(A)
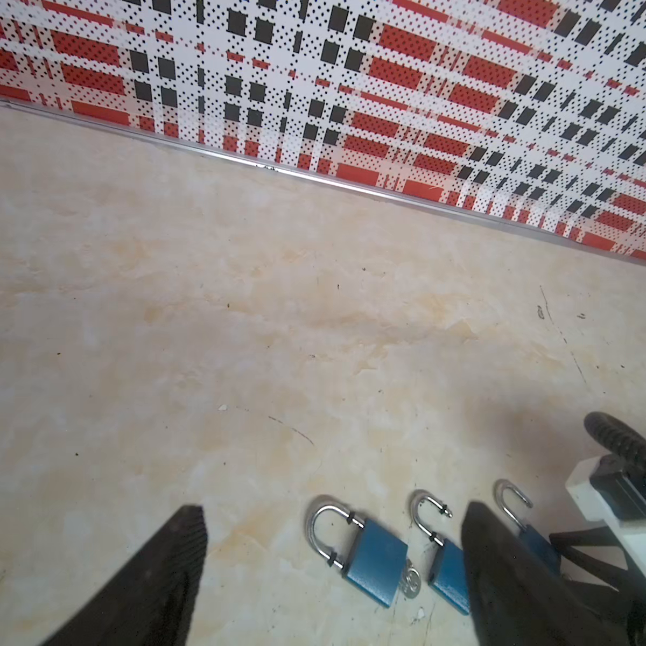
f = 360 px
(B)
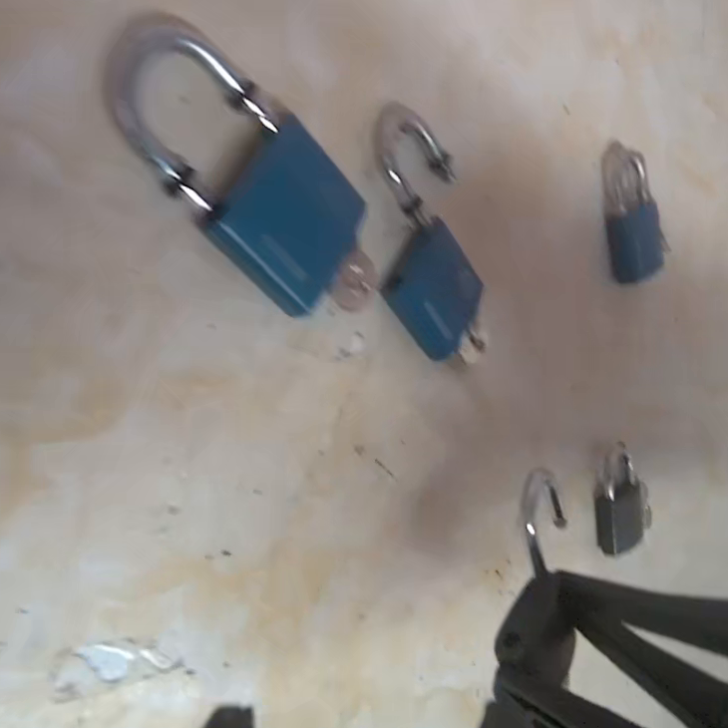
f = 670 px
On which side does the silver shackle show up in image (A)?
Right
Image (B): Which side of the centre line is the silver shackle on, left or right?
Left
